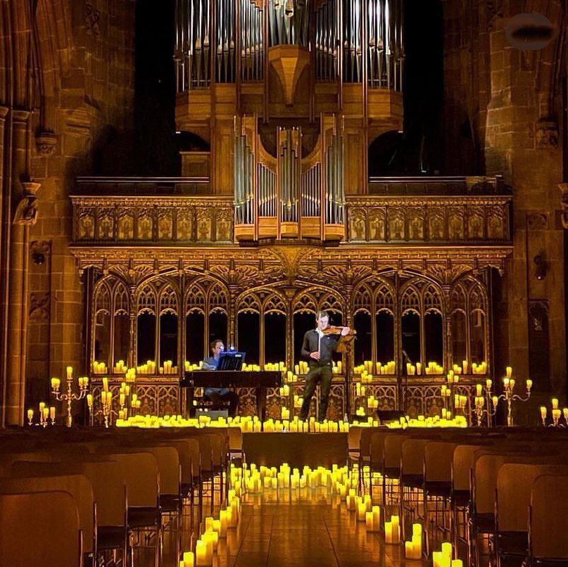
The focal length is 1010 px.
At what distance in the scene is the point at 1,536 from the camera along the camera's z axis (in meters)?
4.51

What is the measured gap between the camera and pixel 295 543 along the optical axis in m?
8.97

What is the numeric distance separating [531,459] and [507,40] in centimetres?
1667

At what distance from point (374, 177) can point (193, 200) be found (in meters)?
3.88

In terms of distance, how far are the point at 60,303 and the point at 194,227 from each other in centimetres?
328

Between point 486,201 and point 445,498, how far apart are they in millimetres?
12789

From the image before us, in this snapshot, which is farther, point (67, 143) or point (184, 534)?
point (67, 143)

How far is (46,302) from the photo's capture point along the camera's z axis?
70.1 feet

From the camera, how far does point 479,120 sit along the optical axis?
22733 mm

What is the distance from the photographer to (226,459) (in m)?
12.5

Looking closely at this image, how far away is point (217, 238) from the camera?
68.4 ft

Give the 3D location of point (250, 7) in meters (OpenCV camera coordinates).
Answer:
(-0.71, -5.94, 21.71)

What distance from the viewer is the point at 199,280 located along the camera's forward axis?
21.5 metres

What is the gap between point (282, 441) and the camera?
15.9 m

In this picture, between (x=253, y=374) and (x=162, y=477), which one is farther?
(x=253, y=374)

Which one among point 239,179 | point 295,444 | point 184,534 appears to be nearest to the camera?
point 184,534

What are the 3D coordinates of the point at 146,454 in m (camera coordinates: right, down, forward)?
(-0.96, 1.19, 7.00)

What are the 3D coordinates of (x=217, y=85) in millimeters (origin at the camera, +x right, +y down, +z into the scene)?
(-1431, -4284, 21845)

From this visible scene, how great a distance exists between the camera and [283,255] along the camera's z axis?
66.4ft

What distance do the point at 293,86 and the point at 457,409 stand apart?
25.0 feet

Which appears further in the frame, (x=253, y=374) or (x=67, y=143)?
(x=67, y=143)

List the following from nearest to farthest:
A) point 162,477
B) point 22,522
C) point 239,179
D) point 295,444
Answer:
point 22,522 < point 162,477 < point 295,444 < point 239,179

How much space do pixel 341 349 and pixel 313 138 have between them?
16.2 feet
